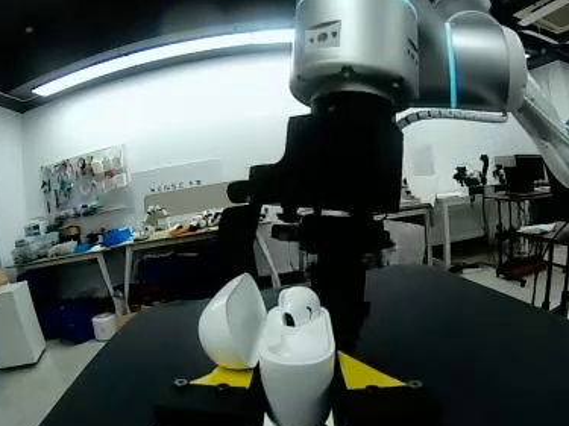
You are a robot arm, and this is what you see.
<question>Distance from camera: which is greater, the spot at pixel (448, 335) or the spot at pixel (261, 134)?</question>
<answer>spot at pixel (261, 134)</answer>
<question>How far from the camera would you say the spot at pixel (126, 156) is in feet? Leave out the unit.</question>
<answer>9.8</answer>
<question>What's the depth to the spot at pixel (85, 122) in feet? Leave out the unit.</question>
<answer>9.6</answer>
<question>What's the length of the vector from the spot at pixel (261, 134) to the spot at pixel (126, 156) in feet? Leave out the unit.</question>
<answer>4.6</answer>
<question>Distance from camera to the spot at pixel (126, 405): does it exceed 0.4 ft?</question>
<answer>yes</answer>
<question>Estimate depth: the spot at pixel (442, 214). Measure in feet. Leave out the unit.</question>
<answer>9.1</answer>
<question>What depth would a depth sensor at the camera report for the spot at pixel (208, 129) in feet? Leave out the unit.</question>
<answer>10.0</answer>
